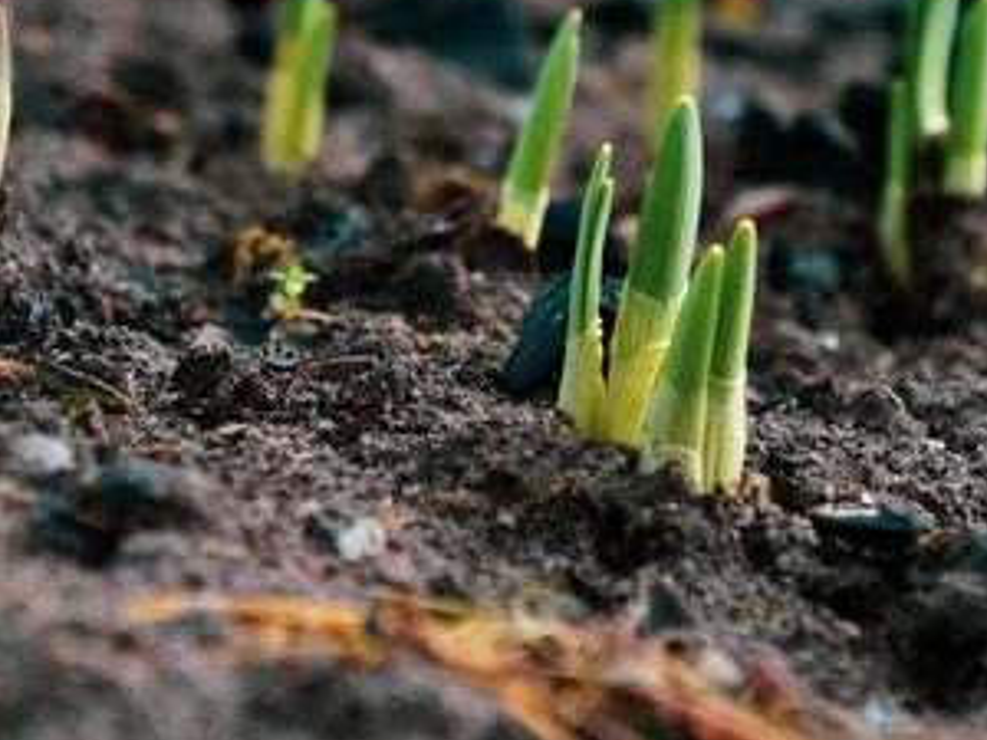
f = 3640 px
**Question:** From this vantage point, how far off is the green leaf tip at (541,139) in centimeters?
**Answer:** ~58.1 centimeters.

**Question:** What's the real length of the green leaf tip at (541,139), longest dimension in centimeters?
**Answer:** ~3.8 centimeters.

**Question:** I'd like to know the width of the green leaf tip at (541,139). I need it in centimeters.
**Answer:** ~0.7 centimeters.

